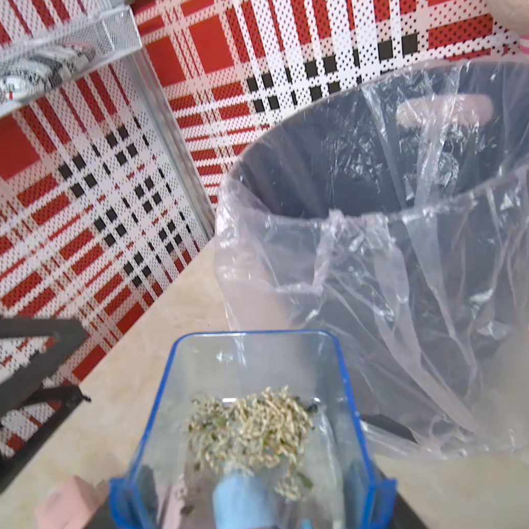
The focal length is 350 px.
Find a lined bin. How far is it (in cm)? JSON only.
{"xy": [445, 312], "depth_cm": 20.4}
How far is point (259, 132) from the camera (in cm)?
65.0
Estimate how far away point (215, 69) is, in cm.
60.7
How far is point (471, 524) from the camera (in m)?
0.309
